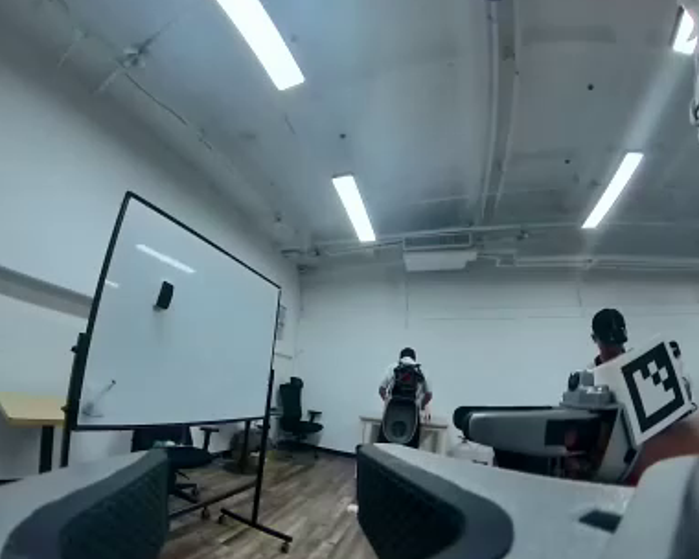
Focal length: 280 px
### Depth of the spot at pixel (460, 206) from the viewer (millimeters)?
3858 mm

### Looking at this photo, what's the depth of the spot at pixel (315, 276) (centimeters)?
518.6 cm

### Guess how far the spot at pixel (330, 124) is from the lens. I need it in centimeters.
265.1 cm

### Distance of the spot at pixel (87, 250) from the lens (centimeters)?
149.6 cm

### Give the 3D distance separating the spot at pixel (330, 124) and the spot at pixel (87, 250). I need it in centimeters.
247.2 cm

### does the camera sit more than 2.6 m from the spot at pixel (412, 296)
yep

